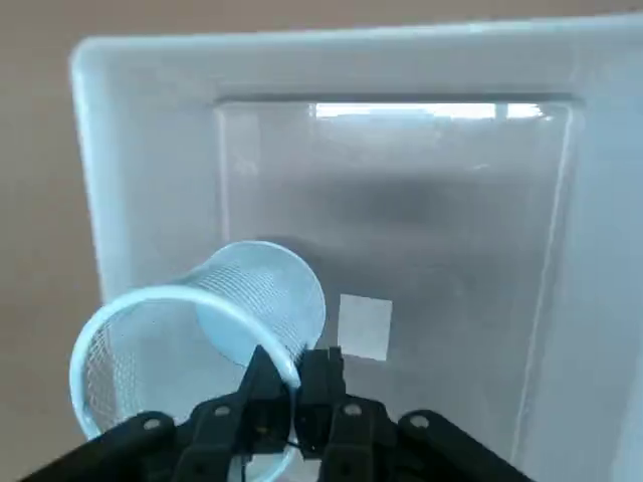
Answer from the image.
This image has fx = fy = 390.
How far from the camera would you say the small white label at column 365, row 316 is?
0.268 m
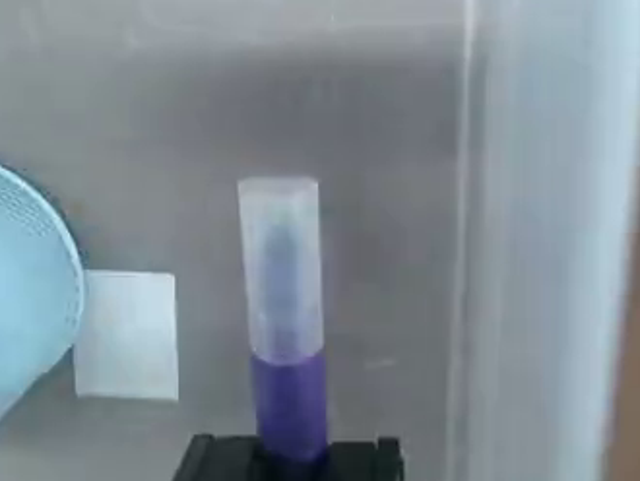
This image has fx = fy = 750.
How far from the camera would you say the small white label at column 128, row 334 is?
0.246 m
